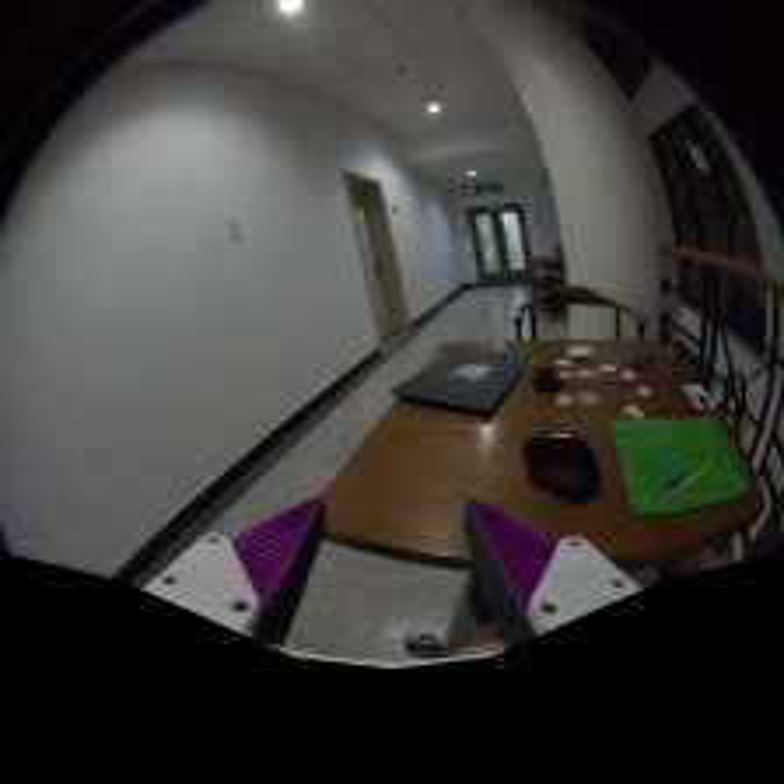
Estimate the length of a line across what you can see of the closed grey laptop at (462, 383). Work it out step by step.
Physical size ≈ 23.4 cm
Opposite edges: (404, 383), (512, 383)
Size in the image = 512 - 404 = 108 px
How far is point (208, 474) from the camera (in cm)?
146.3
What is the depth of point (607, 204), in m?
1.051
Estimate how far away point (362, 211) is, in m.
3.283
